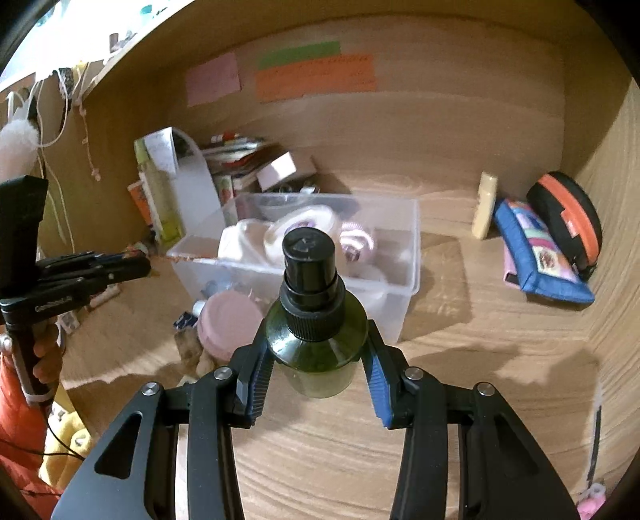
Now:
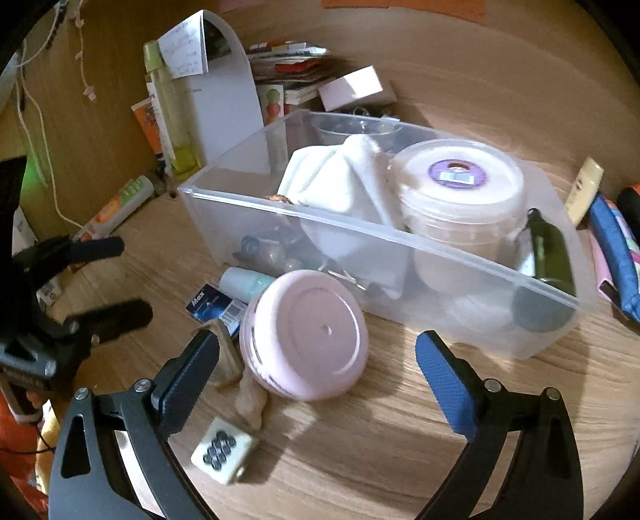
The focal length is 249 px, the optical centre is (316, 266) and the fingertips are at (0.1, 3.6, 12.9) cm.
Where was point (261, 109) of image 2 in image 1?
[218, 194]
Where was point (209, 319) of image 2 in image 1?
[185, 327]
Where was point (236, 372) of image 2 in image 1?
[198, 352]
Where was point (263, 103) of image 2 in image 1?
[218, 189]
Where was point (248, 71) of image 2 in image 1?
[206, 168]
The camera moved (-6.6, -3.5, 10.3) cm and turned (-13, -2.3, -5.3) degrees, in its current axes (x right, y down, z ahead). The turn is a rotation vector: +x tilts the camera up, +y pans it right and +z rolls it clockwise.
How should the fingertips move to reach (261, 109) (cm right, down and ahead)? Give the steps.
Same point in image 1: (218, 194)
Lens distortion: significant, but it mostly cancels in the depth
With the camera's turn undone = (218, 194) rotated by (13, 2.3, 5.3) degrees = (230, 120)
Parallax in x = 230 − 261 = -31 px
Pixels from centre = 230 − 316 = -86 px
Depth = (focal length × move right − pixels from centre × move ahead) / parallax = (249 × (-6.6) − (-86) × 10.3) / (-31) = (-1643.4 − (-885.8)) / (-31) = -757.6 / (-31) = 24.4 cm
Right of the camera ≈ -6.4 cm
Down from the camera ≈ -18.3 cm
Offset = (right, down, depth) − fingertips = (-6.4, -18.3, 24.4) − (0.1, 3.6, 12.9) = (-6.5, -21.9, 11.5) cm
Between the fingers? no
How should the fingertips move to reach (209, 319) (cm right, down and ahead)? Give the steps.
Same point in image 1: (185, 327)
Lens distortion: too large to triangulate
Depth ≈ 15.4 cm
Right of the camera ≈ -7.2 cm
Down from the camera ≈ 3.6 cm
Offset = (right, down, depth) − fingertips = (-7.2, 3.6, 15.4) − (0.1, 3.6, 12.9) = (-7.3, 0.0, 2.5) cm
Between the fingers? no
